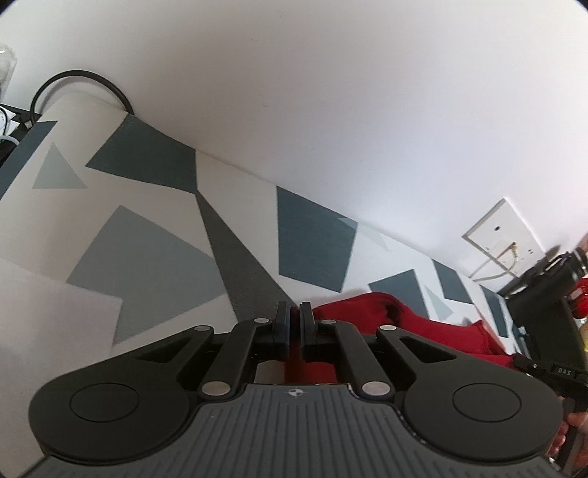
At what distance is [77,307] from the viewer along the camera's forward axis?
0.377 ft

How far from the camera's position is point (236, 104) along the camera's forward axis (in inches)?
8.73

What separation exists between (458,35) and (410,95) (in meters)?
0.09

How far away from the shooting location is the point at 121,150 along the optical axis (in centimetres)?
19.4

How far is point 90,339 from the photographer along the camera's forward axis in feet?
0.36

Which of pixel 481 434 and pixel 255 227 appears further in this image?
pixel 255 227

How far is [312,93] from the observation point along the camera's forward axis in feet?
0.72

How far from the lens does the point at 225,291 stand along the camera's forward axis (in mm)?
176

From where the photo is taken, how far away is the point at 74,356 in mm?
99

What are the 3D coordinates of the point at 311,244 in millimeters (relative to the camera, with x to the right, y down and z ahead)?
(15, 1, 251)

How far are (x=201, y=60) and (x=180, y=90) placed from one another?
0.03 m

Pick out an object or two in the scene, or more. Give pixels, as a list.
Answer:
- red garment (408, 328)

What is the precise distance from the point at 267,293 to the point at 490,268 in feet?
1.48

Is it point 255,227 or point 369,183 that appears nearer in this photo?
point 255,227

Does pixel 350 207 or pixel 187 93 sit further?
pixel 350 207

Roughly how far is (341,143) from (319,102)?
4.9 centimetres

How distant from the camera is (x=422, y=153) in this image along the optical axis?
26.3 cm

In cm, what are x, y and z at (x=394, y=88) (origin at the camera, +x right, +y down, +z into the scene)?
(9.1, -14.3, 21.3)
